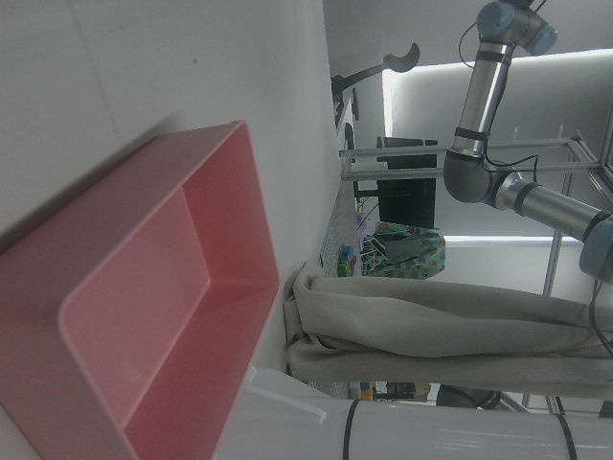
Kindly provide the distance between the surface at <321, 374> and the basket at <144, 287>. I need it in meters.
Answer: About 0.57m.
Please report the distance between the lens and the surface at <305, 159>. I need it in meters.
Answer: About 1.18m.
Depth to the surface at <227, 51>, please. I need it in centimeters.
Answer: About 70cm.
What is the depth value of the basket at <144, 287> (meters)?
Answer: About 0.47m.
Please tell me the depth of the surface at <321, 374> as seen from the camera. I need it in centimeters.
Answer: About 95cm.
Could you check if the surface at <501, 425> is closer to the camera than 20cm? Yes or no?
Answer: No.
